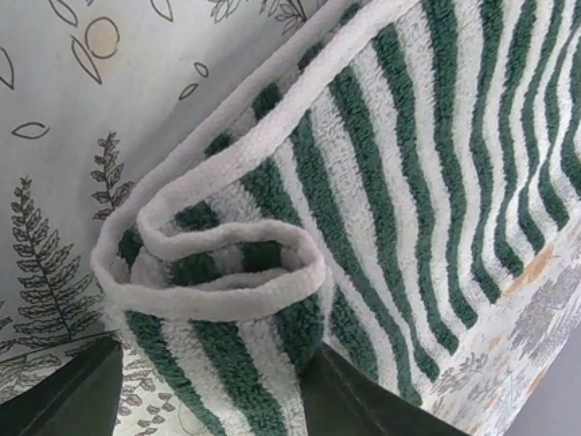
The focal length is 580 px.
**What's the sideways correction so the jaws line up with the striped towel near <347, 213>?**
The off-center distance of the striped towel near <347, 213> from the gripper centerline is 1.5 inches to the right.

**Please estimate how far the striped towel near <347, 213> lies ahead of the gripper tips along its pointing axis.**
The striped towel near <347, 213> lies ahead of the gripper tips, along the gripper axis, by 1.4 inches.

